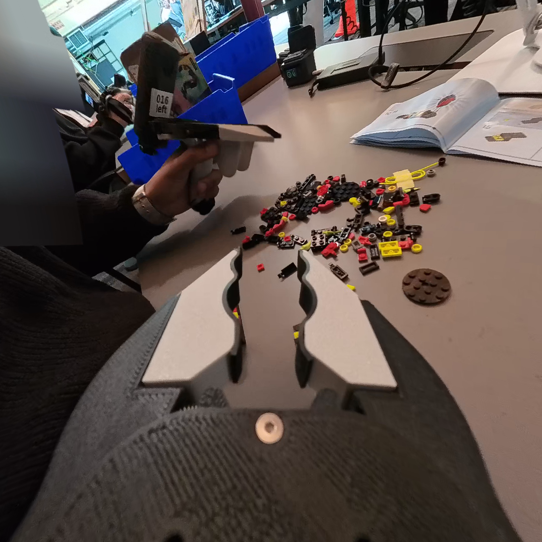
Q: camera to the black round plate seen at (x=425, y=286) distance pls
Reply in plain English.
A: Around 0.182 m.
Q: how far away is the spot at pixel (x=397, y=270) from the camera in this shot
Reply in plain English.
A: That's 0.201 m.
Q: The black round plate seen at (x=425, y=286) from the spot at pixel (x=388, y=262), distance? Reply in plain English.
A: roughly 0.037 m
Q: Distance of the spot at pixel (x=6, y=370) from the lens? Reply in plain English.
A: The camera is 0.175 m from the spot at pixel (x=6, y=370).
